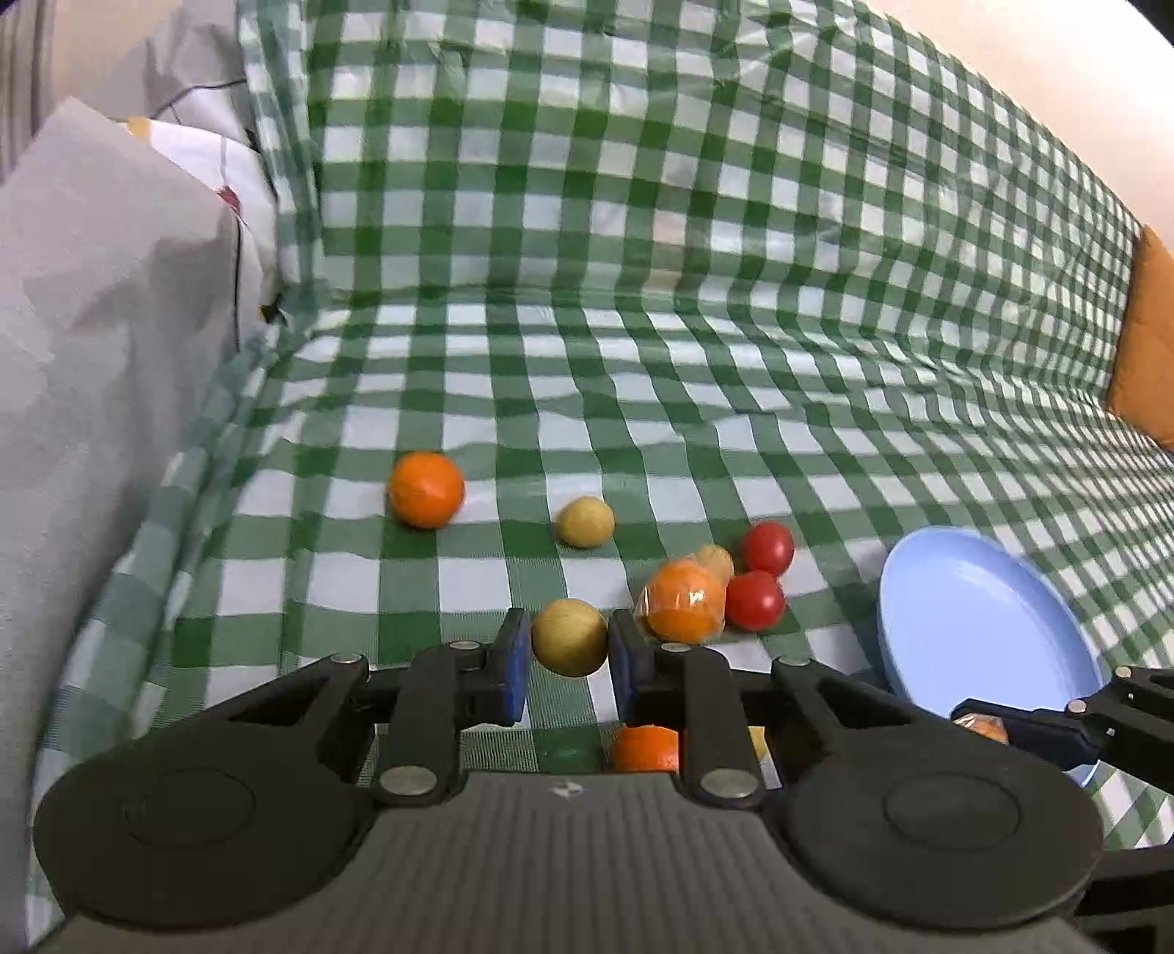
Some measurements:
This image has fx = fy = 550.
Measured from the camera, the closer of the tan round fruit @ (x=569, y=634) and the orange fruit @ (x=425, y=485) is the tan round fruit.
The true width of the orange fruit @ (x=425, y=485) is 4 centimeters.
The actual distance between the tan round fruit @ (x=569, y=634) and the blue plate @ (x=972, y=624) is close to 30 centimeters.
